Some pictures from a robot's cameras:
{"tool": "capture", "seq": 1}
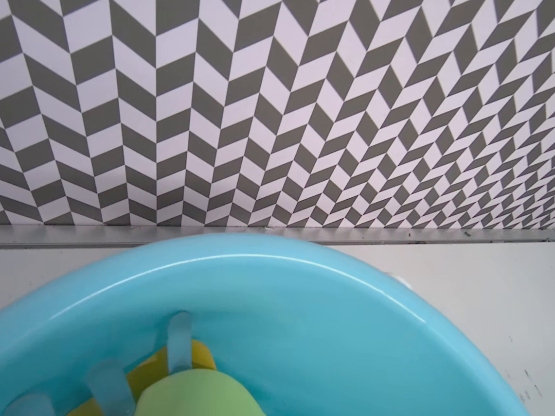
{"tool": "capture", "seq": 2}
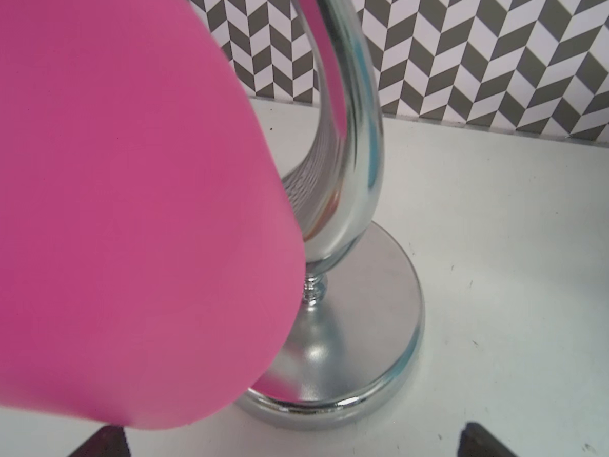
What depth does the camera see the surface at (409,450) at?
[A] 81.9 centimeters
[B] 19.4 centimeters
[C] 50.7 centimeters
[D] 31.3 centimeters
B
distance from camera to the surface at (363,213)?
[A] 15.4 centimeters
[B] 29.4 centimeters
A
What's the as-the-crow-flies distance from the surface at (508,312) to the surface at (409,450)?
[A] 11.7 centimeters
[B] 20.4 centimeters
A
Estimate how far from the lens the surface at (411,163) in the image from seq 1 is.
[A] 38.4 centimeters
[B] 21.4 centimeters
A
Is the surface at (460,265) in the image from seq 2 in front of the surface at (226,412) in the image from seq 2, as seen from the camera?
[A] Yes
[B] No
B
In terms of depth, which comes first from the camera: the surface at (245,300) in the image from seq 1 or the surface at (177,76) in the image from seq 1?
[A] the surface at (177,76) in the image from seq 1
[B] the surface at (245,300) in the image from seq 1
B
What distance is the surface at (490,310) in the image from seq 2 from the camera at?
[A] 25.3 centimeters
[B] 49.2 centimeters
A
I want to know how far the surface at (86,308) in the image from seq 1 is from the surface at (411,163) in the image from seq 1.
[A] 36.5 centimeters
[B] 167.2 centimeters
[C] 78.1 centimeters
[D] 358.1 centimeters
A
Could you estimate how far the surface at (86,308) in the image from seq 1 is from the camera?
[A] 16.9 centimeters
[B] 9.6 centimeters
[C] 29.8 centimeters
B
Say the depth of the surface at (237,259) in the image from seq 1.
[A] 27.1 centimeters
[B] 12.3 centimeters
B
